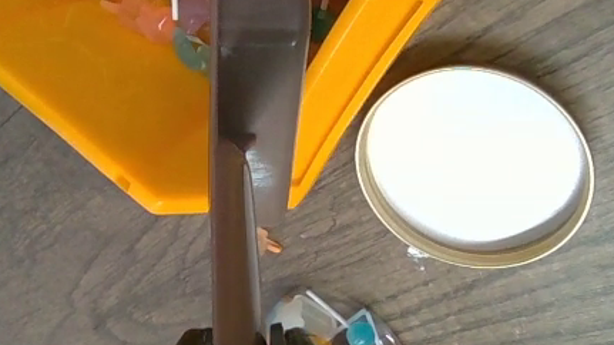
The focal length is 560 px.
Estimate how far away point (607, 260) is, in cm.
20.8
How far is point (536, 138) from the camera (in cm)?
19.9
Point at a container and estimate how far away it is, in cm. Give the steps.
Location: (473, 164)
Edge pixels: (356, 167), (593, 167)
Span in pixels = 593 - 356 = 237 px
Real span ≈ 8.6 cm
Distance from the camera = focal length · real span / span in pixels = 560 · 8.6 / 237 = 20.3 cm
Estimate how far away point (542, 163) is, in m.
0.20
